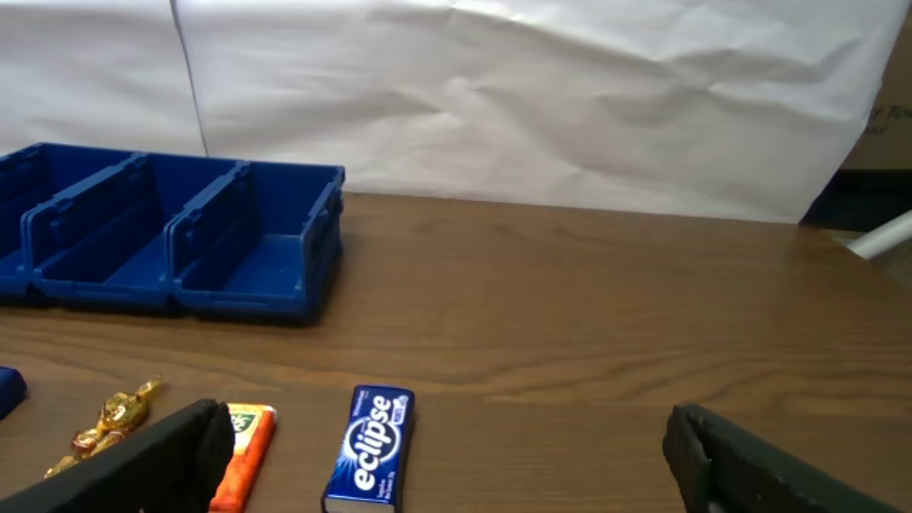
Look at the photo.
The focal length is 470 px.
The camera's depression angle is 30 deg.
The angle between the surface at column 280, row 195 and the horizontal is 87 deg.
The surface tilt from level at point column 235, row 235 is 88 deg.
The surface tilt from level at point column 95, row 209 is 89 deg.
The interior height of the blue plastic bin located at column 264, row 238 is 8 centimetres.
